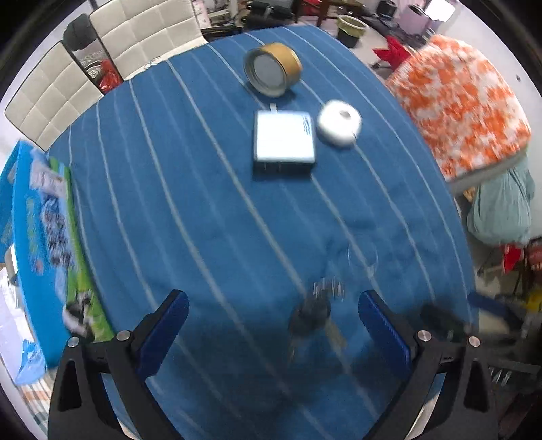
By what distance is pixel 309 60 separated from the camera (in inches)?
8.41

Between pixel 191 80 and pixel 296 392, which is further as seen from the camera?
pixel 191 80

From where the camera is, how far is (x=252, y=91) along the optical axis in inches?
7.97

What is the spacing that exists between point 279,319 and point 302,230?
8.3 centimetres

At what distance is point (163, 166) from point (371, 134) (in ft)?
0.76

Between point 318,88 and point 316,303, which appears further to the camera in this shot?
point 318,88

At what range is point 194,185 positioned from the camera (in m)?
0.19

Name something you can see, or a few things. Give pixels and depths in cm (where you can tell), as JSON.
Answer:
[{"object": "teal bag", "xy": [501, 203]}, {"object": "white round disc", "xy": [339, 123], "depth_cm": 18.2}, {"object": "orange patterned cover", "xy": [463, 105]}, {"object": "gold round tin", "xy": [272, 69], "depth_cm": 16.5}, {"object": "white flat box", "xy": [284, 141], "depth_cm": 16.8}, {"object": "blue striped tablecloth", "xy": [189, 216], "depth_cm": 18.2}]

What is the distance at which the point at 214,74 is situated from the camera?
203 millimetres

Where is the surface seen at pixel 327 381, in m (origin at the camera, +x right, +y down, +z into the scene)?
(0.057, 0.155, 0.168)

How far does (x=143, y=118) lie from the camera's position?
0.629ft

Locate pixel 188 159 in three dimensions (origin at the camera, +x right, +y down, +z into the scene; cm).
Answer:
(-8.4, -7.1, 18.9)

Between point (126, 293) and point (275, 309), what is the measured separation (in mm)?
152

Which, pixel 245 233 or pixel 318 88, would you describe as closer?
pixel 245 233

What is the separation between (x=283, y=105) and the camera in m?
0.20

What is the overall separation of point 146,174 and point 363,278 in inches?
9.59

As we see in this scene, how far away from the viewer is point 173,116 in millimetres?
194

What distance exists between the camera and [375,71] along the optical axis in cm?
109.9
